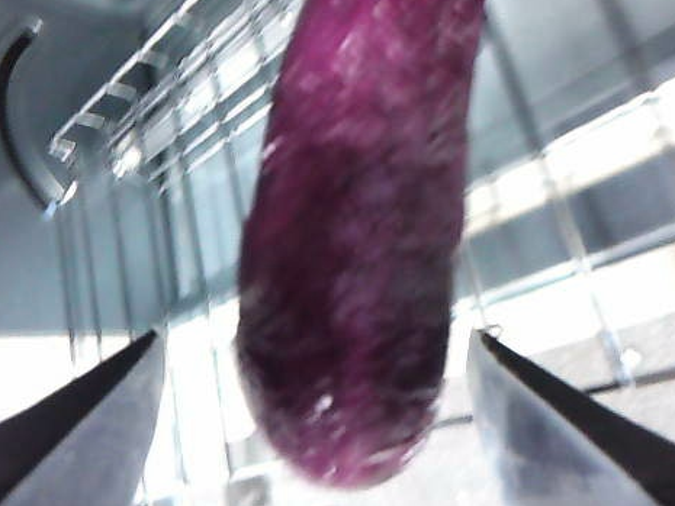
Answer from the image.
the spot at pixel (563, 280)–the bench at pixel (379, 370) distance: Not in view.
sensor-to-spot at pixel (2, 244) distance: 26.0cm.
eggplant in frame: Yes.
